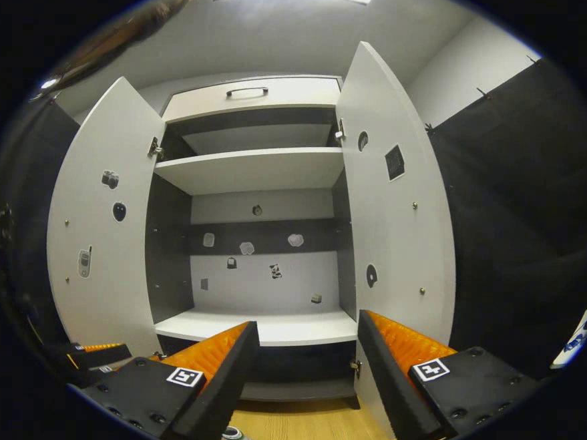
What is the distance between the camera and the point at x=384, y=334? 0.101 m
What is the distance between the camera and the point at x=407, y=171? 0.232 m
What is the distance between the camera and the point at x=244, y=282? 0.770 m
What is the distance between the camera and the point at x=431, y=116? 1.560 m
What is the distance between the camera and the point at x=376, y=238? 0.344 m
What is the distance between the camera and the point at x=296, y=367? 0.638 m
